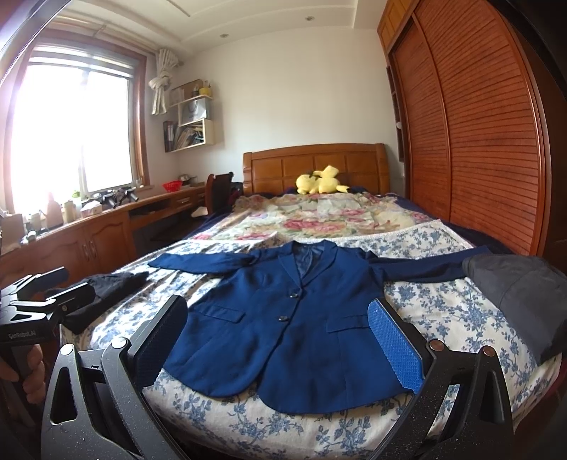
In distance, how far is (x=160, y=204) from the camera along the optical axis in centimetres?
161.1

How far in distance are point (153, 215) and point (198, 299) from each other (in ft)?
4.033

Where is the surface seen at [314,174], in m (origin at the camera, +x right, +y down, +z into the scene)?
(0.330, -0.545, 1.918)

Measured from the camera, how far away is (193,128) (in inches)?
79.28

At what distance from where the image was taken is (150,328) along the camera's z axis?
0.075 meters

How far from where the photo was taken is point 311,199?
1746 millimetres

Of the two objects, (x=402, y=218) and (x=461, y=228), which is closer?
(x=461, y=228)

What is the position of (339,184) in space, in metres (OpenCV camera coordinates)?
(0.533, -0.436, 1.821)

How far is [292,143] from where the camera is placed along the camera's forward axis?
205.6 cm

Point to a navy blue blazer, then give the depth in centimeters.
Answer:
(294, 326), 40.8 centimeters

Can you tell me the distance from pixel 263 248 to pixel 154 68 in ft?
7.892

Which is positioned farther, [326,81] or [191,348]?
[326,81]

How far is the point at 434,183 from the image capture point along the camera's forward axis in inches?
43.57

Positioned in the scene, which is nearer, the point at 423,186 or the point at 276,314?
the point at 276,314

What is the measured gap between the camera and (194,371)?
0.289 metres

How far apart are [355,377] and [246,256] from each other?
0.566 meters

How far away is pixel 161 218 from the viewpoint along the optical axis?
157.8cm

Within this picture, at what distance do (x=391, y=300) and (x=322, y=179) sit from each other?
155.1 centimetres
